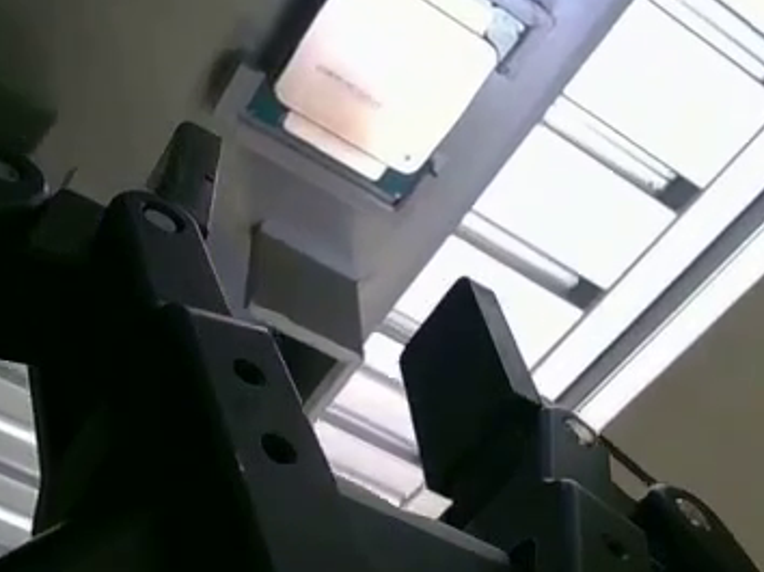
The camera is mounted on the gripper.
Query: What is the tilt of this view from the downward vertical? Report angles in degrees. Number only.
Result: 35
